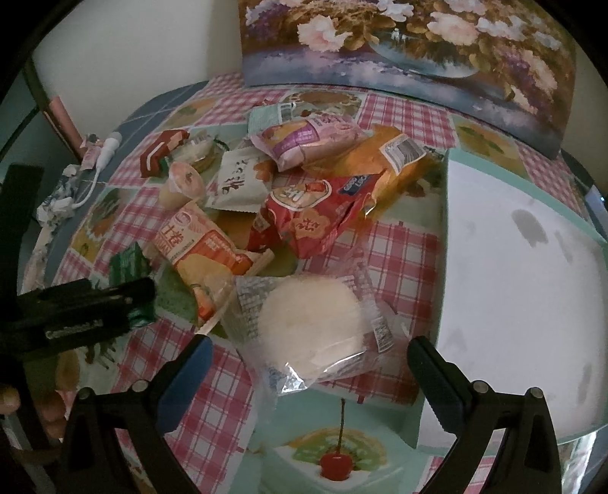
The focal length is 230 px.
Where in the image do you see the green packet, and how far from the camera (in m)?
[129,266], 0.149 m

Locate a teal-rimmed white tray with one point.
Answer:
[448,243]

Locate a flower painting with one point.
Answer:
(410,49)

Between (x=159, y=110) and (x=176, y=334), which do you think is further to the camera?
(x=159, y=110)

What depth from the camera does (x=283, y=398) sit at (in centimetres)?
12.5

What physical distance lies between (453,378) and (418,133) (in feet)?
0.856

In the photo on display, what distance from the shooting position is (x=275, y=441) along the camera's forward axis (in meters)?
0.113

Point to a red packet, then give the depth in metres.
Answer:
[308, 220], 0.116 metres

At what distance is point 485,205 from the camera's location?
16.5 cm

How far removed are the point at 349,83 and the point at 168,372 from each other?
40.9 centimetres

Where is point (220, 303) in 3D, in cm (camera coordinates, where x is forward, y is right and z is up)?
(12.9, -5.1, -2.1)

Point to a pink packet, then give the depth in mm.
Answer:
(304, 137), 170 mm

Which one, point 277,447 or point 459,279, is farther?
point 459,279

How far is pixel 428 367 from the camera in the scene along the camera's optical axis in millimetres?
80

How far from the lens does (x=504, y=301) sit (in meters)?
0.129

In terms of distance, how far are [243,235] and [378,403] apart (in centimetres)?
15.4

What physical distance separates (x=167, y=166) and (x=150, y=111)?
394 mm

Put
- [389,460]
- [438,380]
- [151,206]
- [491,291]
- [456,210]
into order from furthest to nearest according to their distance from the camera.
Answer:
1. [151,206]
2. [456,210]
3. [491,291]
4. [389,460]
5. [438,380]

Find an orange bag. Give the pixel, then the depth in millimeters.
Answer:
[388,156], 143 millimeters

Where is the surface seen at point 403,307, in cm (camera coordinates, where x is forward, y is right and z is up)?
(14.2, 6.2, -2.6)

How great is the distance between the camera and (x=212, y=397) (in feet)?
0.418

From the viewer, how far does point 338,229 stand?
11.7cm

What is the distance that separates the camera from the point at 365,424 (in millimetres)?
113
